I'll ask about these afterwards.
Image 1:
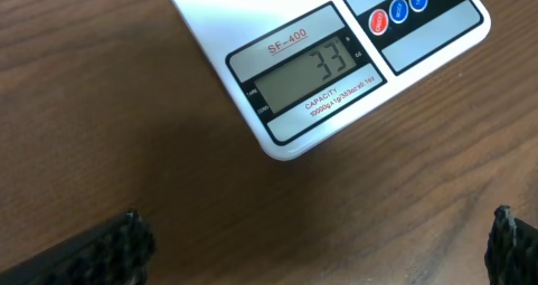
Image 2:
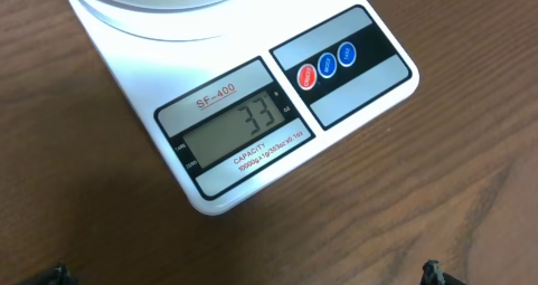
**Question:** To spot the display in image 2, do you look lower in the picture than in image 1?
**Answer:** yes

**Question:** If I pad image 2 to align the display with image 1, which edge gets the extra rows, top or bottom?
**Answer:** bottom

